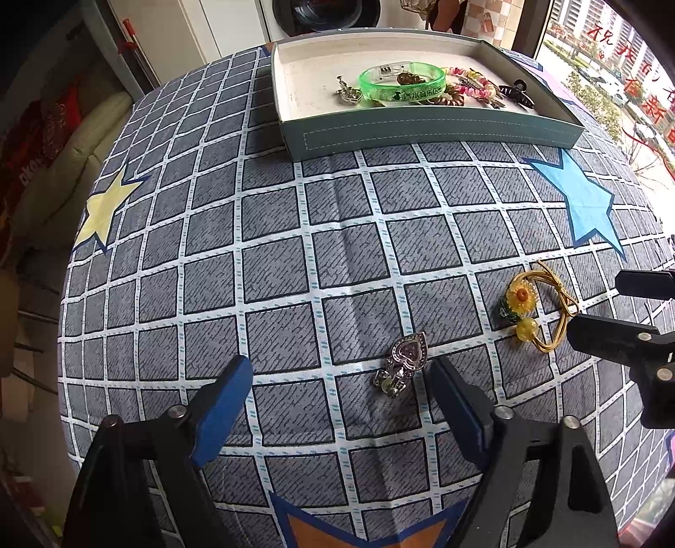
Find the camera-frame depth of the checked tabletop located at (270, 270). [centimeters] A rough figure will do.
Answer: approximately 14 cm
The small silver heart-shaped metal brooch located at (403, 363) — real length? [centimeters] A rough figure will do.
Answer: approximately 4 cm
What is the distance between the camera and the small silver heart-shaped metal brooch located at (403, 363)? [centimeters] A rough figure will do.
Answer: approximately 12 cm
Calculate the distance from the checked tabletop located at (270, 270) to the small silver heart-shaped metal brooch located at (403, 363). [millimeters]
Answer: approximately 87 mm
